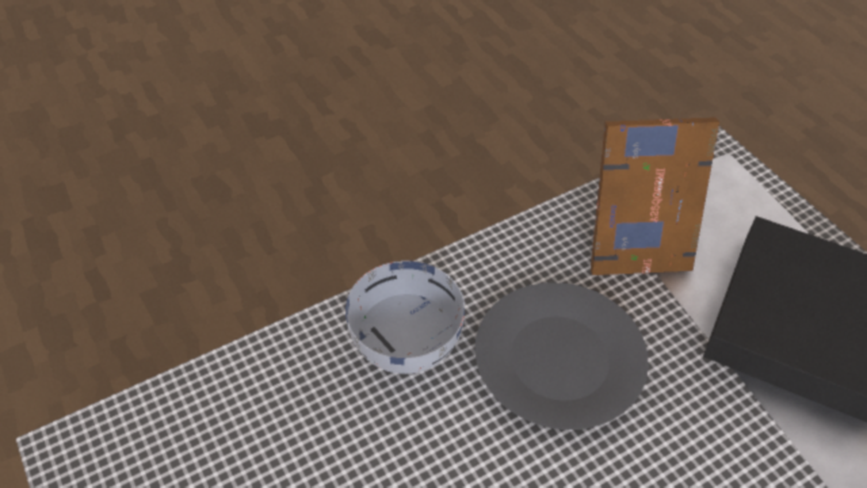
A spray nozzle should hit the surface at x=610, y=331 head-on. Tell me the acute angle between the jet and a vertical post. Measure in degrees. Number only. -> 18
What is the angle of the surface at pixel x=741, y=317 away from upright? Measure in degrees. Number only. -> 90
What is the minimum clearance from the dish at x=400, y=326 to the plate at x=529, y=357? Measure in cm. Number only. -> 2.1
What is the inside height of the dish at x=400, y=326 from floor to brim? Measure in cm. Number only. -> 5.5
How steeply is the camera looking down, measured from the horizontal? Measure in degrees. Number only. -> 50
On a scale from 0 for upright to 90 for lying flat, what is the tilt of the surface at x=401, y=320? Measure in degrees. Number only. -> 90
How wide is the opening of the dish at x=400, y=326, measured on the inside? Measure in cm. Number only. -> 14.7
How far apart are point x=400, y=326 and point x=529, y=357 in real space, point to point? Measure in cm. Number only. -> 17.2
